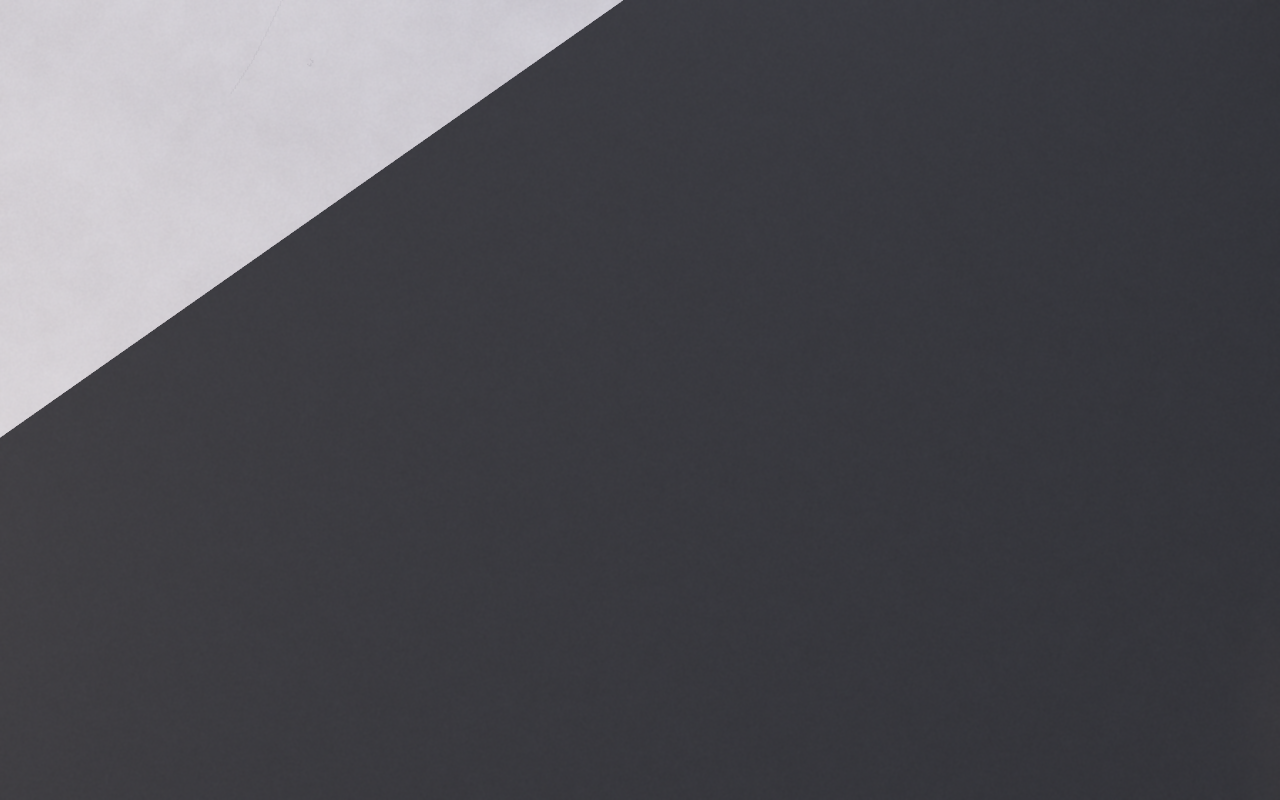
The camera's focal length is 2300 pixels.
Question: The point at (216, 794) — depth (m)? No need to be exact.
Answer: The distance between the lens and the point at (216, 794) is 0.26 m.

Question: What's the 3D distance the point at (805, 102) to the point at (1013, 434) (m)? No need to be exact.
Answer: The Euclidean distance from the point at (805, 102) to the point at (1013, 434) measures 0.05 m.

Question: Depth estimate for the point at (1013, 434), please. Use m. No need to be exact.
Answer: The image puts the point at (1013, 434) at a depth of 0.27 m.

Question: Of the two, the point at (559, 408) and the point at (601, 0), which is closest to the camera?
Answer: Out of the point at (559, 408) and the point at (601, 0), closest to the camera is the point at (559, 408).

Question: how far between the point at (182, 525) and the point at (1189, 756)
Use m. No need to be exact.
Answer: The 3D distance between the point at (182, 525) and the point at (1189, 756) comes to 0.12 m.

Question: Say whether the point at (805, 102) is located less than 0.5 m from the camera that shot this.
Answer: yes

